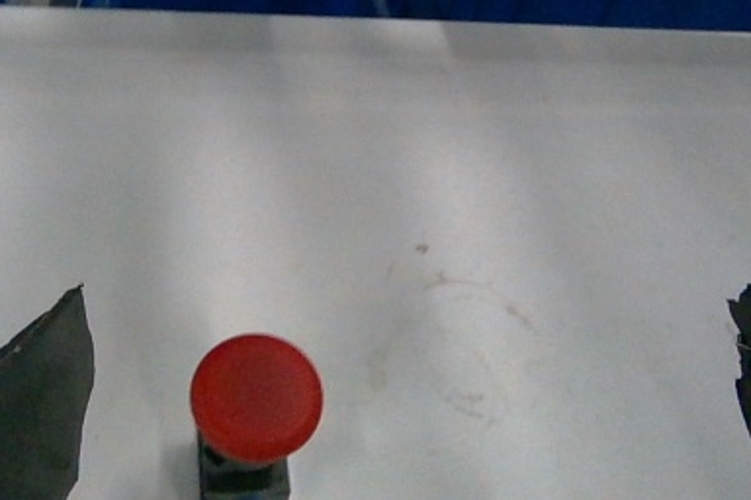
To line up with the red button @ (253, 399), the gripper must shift left.
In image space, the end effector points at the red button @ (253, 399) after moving down.
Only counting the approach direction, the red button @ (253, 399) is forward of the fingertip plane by 84 mm.
